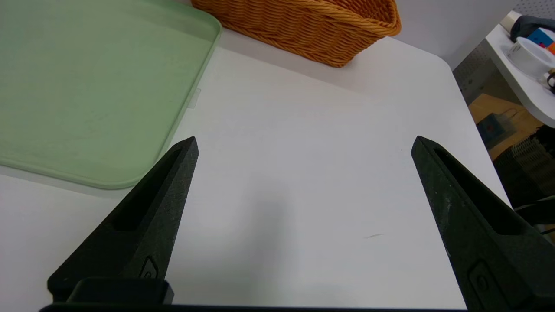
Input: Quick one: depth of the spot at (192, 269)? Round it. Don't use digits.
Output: twenty centimetres
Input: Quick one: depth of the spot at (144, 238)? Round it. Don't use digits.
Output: seven centimetres
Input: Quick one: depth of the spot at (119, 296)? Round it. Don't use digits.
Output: five centimetres
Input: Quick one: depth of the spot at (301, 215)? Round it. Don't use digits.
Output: twenty-five centimetres
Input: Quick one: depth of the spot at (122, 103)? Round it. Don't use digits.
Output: twenty-six centimetres
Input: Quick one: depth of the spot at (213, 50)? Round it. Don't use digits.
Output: thirty-four centimetres
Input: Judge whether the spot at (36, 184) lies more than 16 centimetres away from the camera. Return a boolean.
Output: true
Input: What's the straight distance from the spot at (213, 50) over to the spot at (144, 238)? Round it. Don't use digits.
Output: thirty-two centimetres
